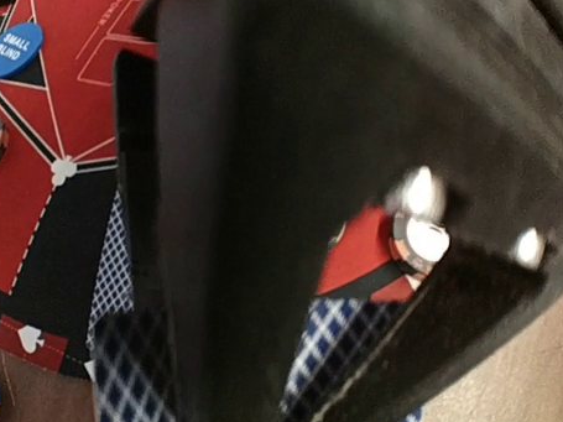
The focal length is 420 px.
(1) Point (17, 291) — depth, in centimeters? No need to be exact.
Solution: about 18 centimeters
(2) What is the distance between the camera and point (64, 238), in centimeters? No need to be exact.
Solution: about 19 centimeters
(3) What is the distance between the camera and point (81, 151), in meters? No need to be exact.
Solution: about 0.20 meters
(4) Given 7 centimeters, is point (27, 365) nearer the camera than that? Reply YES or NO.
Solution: NO
